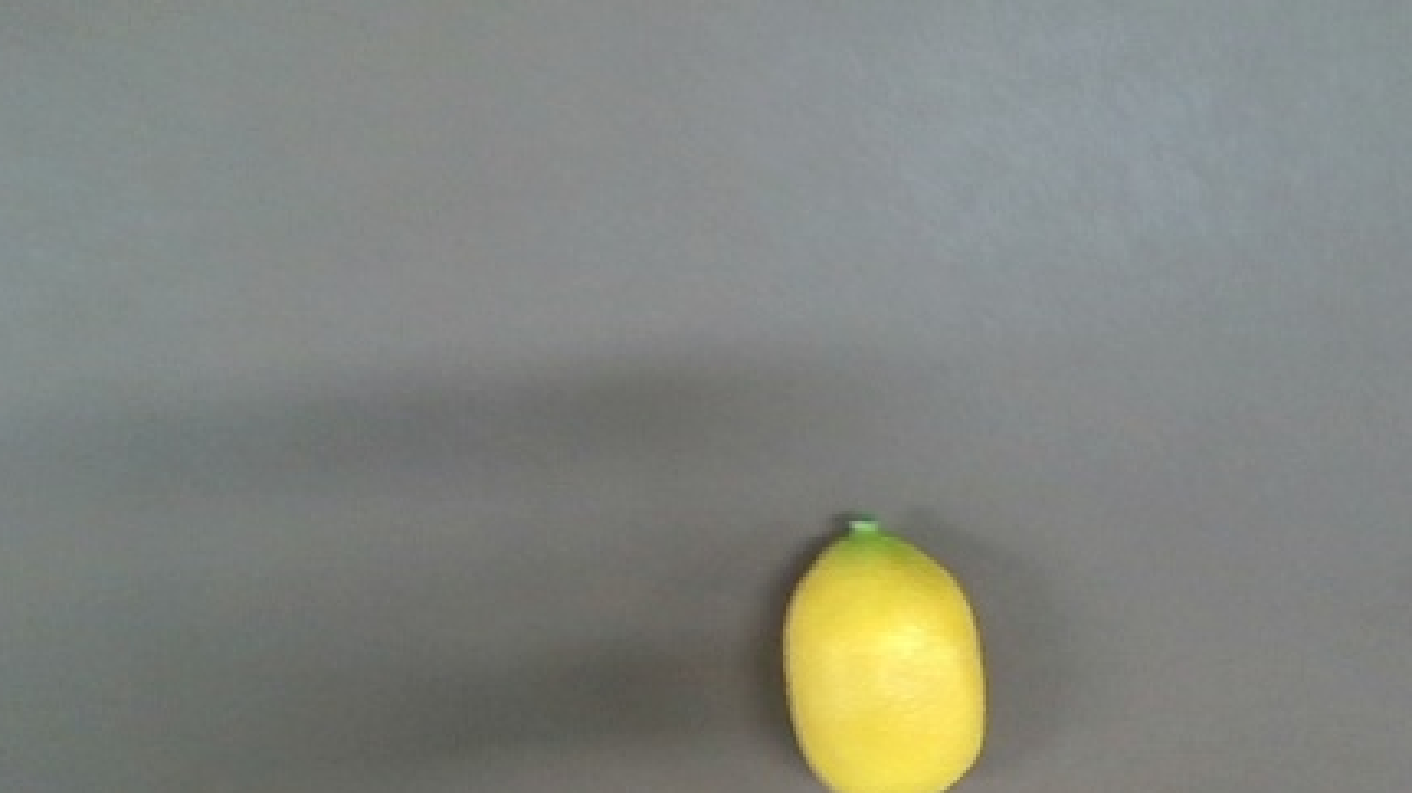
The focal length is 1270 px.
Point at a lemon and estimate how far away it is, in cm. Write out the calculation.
Position in the image: (879, 630)
Edge pixels: (788, 678), (977, 654)
Size in the image = sqrt((977 - 788)^2 + (678 - 654)^2) = 191 px
Actual size: about 5.8 cm
Distance from the camera = focal length * actual size / size in the image = 1270 * 5.8 / 191 = 38.6 cm
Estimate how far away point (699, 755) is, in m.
0.43
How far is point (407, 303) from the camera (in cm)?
39.9
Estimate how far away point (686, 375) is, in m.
0.41
